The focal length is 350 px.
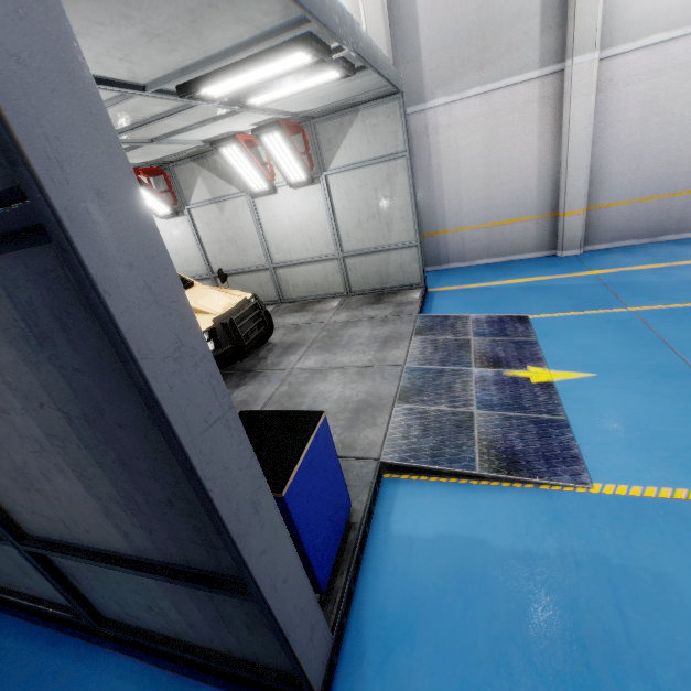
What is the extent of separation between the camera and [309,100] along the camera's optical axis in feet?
19.7

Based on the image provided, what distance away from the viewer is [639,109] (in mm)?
7538

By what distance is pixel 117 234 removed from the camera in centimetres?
112

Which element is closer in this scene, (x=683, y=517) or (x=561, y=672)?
(x=561, y=672)

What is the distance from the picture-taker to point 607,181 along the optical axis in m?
8.26

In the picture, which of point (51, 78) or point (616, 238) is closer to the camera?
point (51, 78)

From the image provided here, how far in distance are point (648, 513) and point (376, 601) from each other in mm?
2395

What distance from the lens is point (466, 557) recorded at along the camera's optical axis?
9.74ft

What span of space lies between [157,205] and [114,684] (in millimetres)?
9526

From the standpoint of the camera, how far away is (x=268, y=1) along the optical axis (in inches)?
100

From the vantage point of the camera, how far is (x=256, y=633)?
2.11 metres

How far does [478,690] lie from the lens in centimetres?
223

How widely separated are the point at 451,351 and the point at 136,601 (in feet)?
16.1

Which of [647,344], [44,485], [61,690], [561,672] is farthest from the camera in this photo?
[647,344]

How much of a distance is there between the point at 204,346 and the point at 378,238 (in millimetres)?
7537

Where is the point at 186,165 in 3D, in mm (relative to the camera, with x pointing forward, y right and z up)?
(8877, -4007, 4527)

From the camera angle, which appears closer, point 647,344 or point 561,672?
point 561,672

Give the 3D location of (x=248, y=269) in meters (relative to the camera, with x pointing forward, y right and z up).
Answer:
(9.75, -2.69, 2.10)

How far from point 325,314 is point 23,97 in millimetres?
7458

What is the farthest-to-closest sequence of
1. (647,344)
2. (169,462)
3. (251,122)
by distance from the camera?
(251,122), (647,344), (169,462)

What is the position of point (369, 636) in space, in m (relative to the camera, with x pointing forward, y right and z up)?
(2.61, 0.18, -2.16)

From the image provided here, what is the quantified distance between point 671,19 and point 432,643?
11.0 meters

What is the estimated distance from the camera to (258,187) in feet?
27.5
